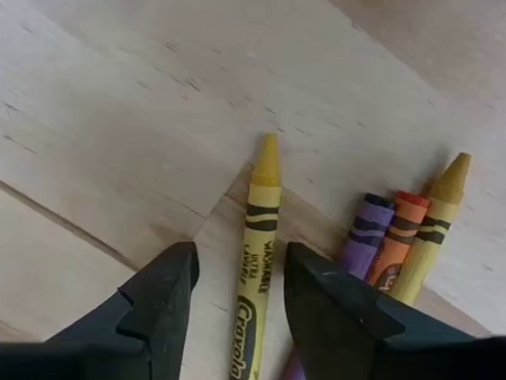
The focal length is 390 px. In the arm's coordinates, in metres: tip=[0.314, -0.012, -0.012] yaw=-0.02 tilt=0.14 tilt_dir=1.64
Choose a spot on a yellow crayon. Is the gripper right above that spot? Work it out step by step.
Yellow crayon: at (253, 272)
Spot straight below the gripper: (244, 263)
Error right in the picture ≈ 0.002 m
Error up in the picture ≈ -0.001 m
Picture right, in the arm's axes = (cos(yaw), sin(yaw)) = (cos(-0.02), sin(-0.02)) = (1.000, -0.020)
Picture up, in the arm's axes = (-sin(yaw), cos(yaw)) = (0.020, 1.000)
Move = error right · picture right + error up · picture up = 0.002 · (1.000, -0.020) + (-0.001) · (0.020, 1.000) = (0.002, -0.001) m
Target = tip + move = (0.314, -0.012) + (0.002, -0.001) = (0.316, -0.013) m
Length of the move = √(0.002² + (-0.001)²) = 0.002 m
Lined up (within 0.02 m)? 0.002 < 0.02, so yes
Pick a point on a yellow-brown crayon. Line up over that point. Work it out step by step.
Yellow-brown crayon: at (425, 246)
Spot straight below the gripper: (244, 263)
Error right in the picture ≈ 0.049 m
Error up in the picture ≈ 0.006 m
Picture right, in the arm's axes = (cos(yaw), sin(yaw)) = (cos(-0.02), sin(-0.02)) = (1.000, -0.020)
Picture up, in the arm's axes = (-sin(yaw), cos(yaw)) = (0.020, 1.000)
Move = error right · picture right + error up · picture up = 0.049 · (1.000, -0.020) + 0.006 · (0.020, 1.000) = (0.049, 0.005) m
Target = tip + move = (0.314, -0.012) + (0.049, 0.005) = (0.363, -0.007) m
Length of the move = √(0.049² + 0.005²) = 0.049 m
Lined up already (within 0.02 m)? 0.049 ≥ 0.02, so no
